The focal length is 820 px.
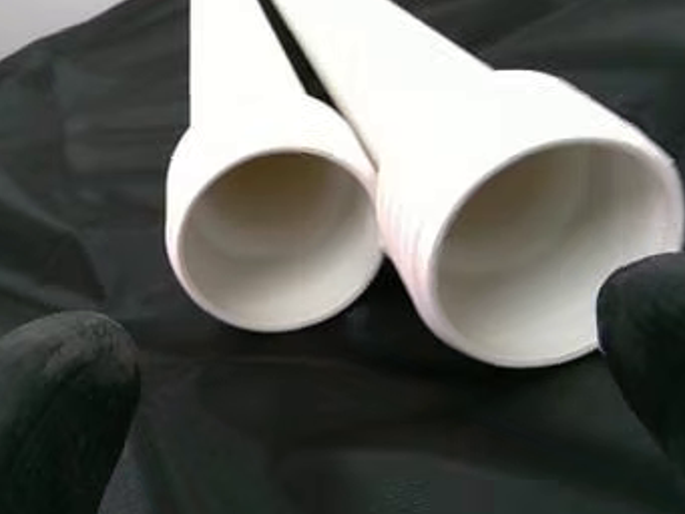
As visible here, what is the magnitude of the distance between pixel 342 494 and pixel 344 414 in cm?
2.2

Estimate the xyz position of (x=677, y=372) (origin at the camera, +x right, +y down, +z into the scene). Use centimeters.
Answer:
(3.5, 1.2, 8.7)

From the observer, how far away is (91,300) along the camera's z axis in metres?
0.230

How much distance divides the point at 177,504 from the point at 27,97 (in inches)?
14.41

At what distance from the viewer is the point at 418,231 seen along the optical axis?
0.137 m

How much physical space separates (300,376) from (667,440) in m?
0.100

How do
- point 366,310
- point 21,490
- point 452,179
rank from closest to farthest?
point 21,490 → point 452,179 → point 366,310

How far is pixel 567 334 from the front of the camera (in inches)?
6.06

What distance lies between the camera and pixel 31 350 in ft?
0.264

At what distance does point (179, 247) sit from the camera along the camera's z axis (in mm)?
165

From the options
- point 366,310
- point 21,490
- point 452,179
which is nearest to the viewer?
point 21,490

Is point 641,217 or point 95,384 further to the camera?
point 641,217

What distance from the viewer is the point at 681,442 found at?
3.46 inches

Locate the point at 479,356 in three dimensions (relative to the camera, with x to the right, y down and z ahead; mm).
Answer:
(25, 18, 149)

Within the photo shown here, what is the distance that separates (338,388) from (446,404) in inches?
0.99

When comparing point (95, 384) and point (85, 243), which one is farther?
point (85, 243)

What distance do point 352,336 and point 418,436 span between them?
0.038 meters

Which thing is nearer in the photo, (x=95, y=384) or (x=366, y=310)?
(x=95, y=384)

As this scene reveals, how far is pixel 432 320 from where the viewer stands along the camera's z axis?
5.51 inches

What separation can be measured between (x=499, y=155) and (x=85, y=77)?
378mm

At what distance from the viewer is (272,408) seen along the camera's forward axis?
0.564ft

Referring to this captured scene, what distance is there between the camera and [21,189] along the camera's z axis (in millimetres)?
313

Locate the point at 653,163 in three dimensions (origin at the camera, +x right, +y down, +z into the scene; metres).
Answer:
(0.053, -0.016, 0.141)
